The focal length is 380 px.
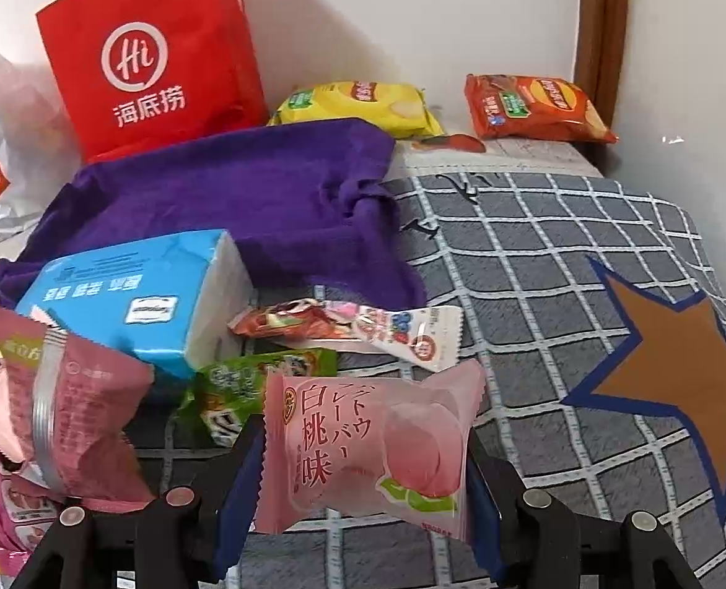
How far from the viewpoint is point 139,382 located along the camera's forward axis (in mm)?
138

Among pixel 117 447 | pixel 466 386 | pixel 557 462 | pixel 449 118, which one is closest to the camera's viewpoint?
pixel 466 386

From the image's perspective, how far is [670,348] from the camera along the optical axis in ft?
0.603

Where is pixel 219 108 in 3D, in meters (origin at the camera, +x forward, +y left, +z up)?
(0.356, 0.152, 0.203)

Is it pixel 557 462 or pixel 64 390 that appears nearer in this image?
pixel 64 390

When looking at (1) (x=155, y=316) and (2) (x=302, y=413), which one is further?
(1) (x=155, y=316)

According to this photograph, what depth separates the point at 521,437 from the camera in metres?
0.158

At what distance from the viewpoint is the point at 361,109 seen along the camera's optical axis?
0.385 meters

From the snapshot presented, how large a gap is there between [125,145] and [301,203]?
10.57 inches

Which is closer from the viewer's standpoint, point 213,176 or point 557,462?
point 557,462

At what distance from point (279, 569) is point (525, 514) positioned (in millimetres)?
110

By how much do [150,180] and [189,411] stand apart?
350 millimetres

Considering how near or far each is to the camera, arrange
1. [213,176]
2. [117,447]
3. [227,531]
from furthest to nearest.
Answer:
[213,176], [117,447], [227,531]

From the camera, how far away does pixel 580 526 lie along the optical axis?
6.2 centimetres

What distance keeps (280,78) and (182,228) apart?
11.03 inches

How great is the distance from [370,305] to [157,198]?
272 millimetres

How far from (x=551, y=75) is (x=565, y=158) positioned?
197 millimetres

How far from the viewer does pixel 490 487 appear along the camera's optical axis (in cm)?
7.6

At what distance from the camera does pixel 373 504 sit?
9.2 cm

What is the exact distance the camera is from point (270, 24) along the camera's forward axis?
1.293 feet

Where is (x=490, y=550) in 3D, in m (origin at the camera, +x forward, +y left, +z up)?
(0.065, -0.028, -0.054)

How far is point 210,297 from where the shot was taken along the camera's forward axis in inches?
6.87

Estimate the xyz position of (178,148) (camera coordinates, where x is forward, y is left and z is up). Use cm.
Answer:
(36.9, 20.3, 16.7)
